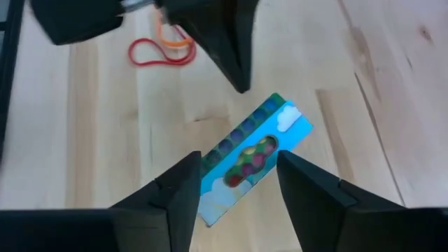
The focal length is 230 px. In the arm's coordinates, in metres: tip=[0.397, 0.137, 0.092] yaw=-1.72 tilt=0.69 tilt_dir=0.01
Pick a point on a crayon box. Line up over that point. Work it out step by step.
Crayon box: at (253, 158)
Spot straight below the gripper: (245, 166)
Error right in the image ≈ 0.003 m
Error up in the image ≈ 0.005 m
Image right, in the arm's axes = (cos(yaw), sin(yaw)) = (cos(-1.72), sin(-1.72)) = (-0.149, -0.989)
Image up, in the arm's axes = (-sin(yaw), cos(yaw)) = (0.989, -0.149)
Move = error right * image right + error up * image up = 0.003 * (-0.149, -0.989) + 0.005 * (0.989, -0.149) = (0.004, -0.004) m
Goal = tip + move = (0.397, 0.137) + (0.004, -0.004) = (0.401, 0.133) m
Distance to move = sqrt(0.004^2 + (-0.004)^2) = 0.006 m
Lined up before the move (within 0.02 m)? 0.006 < 0.02, so yes
